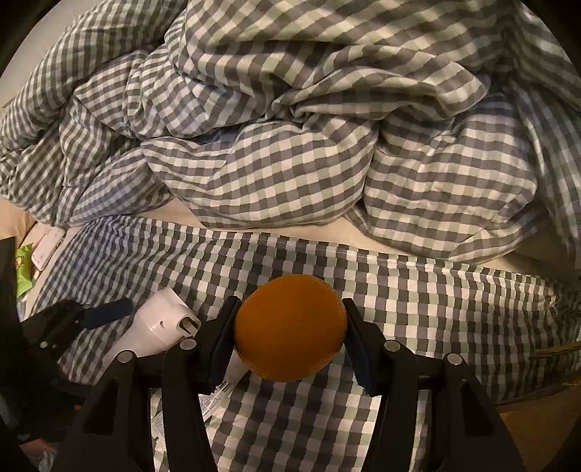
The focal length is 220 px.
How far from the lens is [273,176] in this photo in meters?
0.19

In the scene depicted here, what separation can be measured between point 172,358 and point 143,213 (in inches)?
11.22

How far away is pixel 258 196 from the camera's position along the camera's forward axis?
0.668ft

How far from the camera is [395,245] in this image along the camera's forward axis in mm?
197

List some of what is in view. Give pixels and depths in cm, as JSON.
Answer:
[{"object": "bed", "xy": [436, 291], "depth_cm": 16.2}, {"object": "orange", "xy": [291, 329], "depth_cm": 8.7}]

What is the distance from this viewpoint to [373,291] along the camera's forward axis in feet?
0.57

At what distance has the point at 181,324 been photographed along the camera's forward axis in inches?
5.94

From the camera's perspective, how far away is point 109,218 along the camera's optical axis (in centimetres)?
26.8

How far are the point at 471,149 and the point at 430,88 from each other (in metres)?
0.08

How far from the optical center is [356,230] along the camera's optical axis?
0.741 feet

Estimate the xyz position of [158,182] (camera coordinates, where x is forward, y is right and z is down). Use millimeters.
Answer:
(257, -179, -83)

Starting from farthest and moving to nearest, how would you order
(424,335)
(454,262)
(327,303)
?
1. (454,262)
2. (424,335)
3. (327,303)

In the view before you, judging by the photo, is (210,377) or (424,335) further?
(424,335)

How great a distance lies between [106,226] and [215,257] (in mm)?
217

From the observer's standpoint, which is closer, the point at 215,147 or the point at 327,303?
the point at 327,303

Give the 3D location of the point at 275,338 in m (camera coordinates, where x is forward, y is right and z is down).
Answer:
(0.087, -0.006, 0.039)

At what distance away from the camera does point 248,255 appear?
0.21 m

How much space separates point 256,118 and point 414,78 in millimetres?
147
